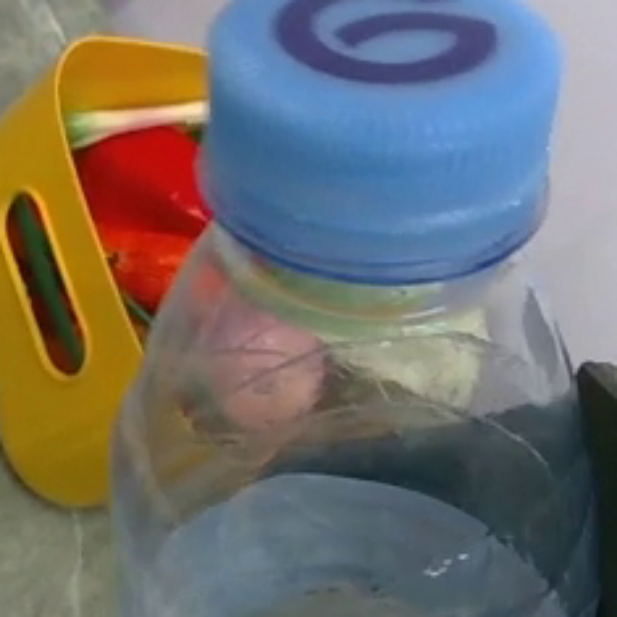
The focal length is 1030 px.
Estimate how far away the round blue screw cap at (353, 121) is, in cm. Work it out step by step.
Actual span ≈ 2.9 cm
Endpoints: (212, 108), (549, 141)
Span in the image = sqrt((549 - 212)^2 + (141 - 108)^2) = 339 px
Distance = focal length * actual span / span in the image = 1030 * 2.9 / 339 = 8.8 cm
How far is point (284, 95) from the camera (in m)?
0.08
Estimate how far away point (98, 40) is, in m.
0.47
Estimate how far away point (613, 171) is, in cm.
63.6
